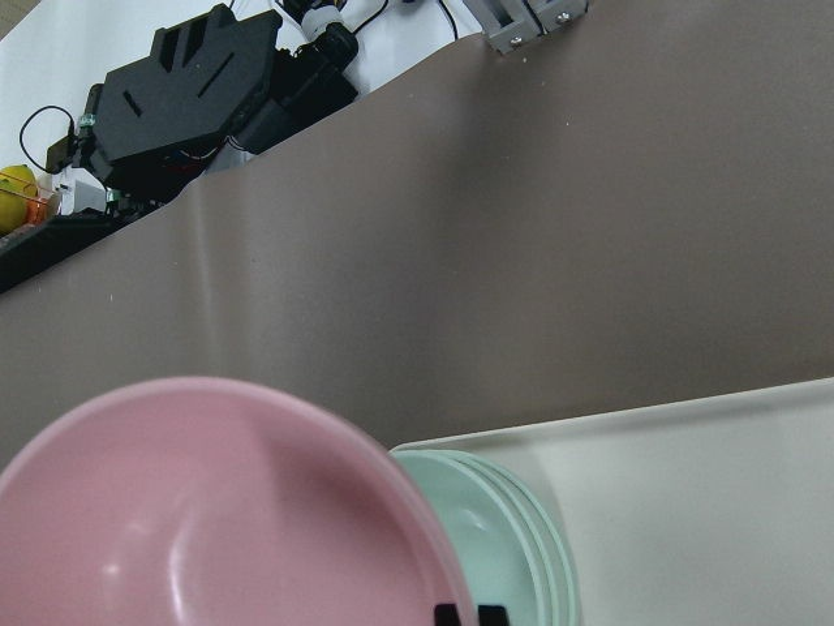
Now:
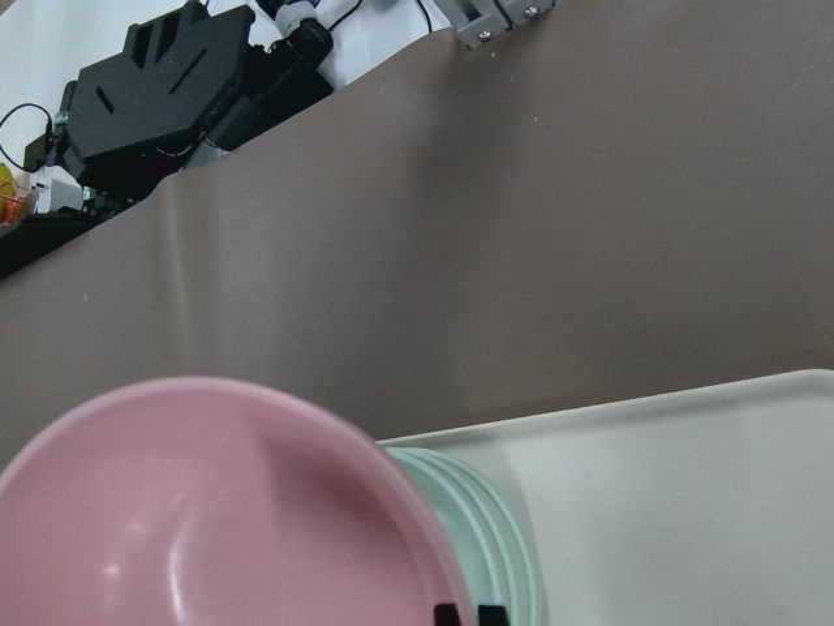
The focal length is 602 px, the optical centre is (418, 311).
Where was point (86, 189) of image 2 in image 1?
[110, 191]
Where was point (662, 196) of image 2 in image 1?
[697, 201]
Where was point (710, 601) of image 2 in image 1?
[748, 606]
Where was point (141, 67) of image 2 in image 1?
[168, 70]
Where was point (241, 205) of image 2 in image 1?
[269, 208]
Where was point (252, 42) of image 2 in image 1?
[278, 46]
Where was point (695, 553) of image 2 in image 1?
[732, 557]
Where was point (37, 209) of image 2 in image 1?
[60, 210]
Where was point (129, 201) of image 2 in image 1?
[153, 203]
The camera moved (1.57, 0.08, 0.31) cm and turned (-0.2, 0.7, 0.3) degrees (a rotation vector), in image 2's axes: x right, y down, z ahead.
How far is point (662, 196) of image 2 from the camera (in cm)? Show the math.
Same point in image 1: (697, 201)
Lens distortion: small
With the camera's turn undone = (697, 201) rotated by (0.2, -0.7, -0.3) degrees = (688, 198)
Shift in x = 688 - 662 = 26 px
Pixels from centre = 688 - 418 = 270 px
Depth = (focal length * move right - pixels from centre * move ahead) / shift = (602 * 1.57 - 270 * 0.31) / 26 = (945.14 - 83.7) / 26 = 861.44 / 26 = 33.1 cm
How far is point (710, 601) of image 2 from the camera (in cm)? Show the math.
Same point in image 1: (748, 606)
Lens distortion: small
With the camera's turn undone = (748, 606) rotated by (0.2, -0.7, -0.3) degrees = (739, 600)
Shift in x = 739 - 710 = 29 px
Pixels from centre = 739 - 418 = 321 px
Depth = (focal length * move right - pixels from centre * move ahead) / shift = (602 * 1.57 - 321 * 0.31) / 29 = (945.14 - 99.51) / 29 = 845.63 / 29 = 29.2 cm
